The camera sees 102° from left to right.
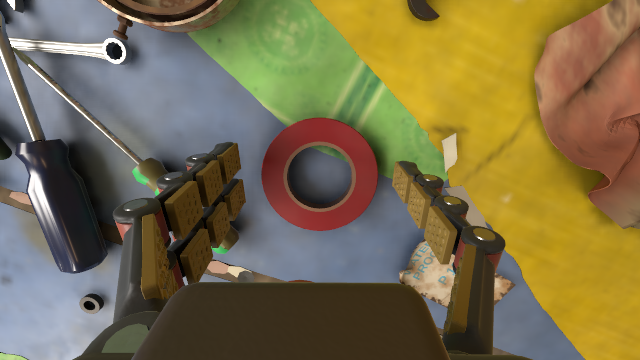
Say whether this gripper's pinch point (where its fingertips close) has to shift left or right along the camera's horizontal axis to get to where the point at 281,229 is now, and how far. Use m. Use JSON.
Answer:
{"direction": "left", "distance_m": 0.030}

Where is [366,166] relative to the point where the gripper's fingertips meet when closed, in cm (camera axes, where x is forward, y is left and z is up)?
(2.1, -3.5, 1.0)

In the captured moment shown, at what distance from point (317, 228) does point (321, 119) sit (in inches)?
3.25

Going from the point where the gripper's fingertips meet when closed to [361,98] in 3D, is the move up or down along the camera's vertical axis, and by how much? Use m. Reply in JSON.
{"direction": "up", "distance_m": 0.059}

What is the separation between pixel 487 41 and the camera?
0.177 m

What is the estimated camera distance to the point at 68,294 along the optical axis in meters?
0.236

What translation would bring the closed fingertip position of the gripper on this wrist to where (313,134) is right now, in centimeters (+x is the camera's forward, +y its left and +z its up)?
(1.5, 0.3, 3.2)

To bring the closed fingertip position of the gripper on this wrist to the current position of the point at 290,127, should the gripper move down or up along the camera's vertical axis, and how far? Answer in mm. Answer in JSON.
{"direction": "up", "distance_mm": 37}

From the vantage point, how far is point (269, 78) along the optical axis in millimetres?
185

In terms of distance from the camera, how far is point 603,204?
7.94 inches

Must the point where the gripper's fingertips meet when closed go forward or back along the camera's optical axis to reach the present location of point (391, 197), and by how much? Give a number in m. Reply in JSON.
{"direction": "forward", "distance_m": 0.039}

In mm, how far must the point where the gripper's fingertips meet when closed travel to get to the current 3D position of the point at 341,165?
39

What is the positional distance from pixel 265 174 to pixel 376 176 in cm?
8.1

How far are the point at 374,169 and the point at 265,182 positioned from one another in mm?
81

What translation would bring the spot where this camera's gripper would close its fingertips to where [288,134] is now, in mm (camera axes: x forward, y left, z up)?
(16, 20, 33)

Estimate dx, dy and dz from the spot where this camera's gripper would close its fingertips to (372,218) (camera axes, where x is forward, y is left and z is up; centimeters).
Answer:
(4.4, -4.4, -3.1)

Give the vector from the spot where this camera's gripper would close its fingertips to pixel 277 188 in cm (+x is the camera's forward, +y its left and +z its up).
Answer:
(2.6, 3.0, -0.6)

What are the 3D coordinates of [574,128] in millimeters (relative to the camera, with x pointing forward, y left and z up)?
(190, -184, 37)

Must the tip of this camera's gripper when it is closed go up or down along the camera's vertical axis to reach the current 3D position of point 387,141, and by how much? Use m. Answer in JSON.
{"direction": "up", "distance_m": 0.029}

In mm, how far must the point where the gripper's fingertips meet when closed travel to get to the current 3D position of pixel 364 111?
64
